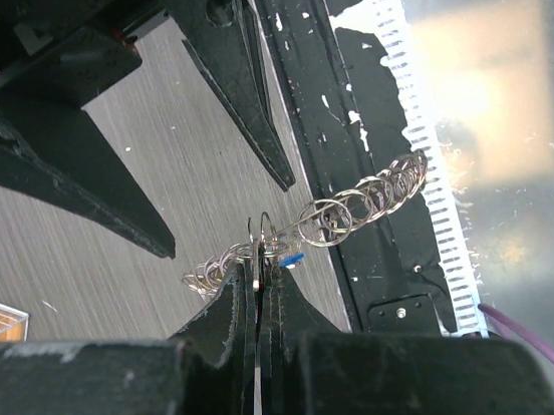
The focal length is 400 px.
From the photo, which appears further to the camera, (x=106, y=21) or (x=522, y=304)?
(x=522, y=304)

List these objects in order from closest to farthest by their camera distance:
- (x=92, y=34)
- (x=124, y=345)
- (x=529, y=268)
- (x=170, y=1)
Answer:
(x=124, y=345)
(x=170, y=1)
(x=92, y=34)
(x=529, y=268)

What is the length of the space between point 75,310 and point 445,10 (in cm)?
54.7

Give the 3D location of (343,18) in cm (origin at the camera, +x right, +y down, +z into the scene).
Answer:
(6.7, -19.0, 40.3)

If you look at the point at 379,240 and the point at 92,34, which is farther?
the point at 379,240

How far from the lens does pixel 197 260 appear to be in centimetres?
46.6

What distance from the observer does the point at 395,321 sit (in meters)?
0.437

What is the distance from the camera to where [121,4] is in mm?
144

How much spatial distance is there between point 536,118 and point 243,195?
30.6 cm

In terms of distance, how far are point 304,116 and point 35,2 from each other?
0.333 meters

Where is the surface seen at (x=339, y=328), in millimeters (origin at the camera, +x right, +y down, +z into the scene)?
(72, 139, 450)

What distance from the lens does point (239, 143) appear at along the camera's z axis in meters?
0.439

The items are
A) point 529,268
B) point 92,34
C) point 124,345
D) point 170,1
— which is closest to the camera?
point 124,345

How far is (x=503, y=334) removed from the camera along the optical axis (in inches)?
16.63

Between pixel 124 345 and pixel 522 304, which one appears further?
pixel 522 304

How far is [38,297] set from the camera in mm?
507

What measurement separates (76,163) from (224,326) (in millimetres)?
98

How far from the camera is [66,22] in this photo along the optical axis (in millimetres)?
120

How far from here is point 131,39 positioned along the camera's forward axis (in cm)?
16.2

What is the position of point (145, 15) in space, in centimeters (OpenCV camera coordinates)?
(-5.1, -7.4, 15.4)

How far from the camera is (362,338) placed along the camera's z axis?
35 millimetres

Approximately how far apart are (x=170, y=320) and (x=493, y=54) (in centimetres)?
45.8

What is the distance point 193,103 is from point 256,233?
0.527 feet
